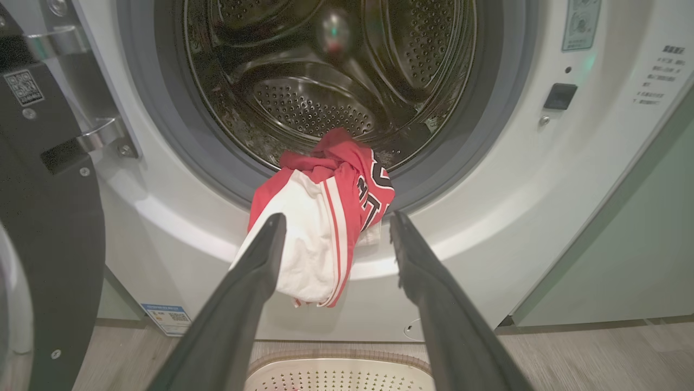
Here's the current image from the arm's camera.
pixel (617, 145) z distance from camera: 23.7 cm.
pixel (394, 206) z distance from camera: 30.8 cm.
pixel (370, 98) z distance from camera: 59.5 cm.
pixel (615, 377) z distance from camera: 47.9 cm.
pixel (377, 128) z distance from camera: 64.2 cm.
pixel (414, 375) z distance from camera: 36.1 cm.
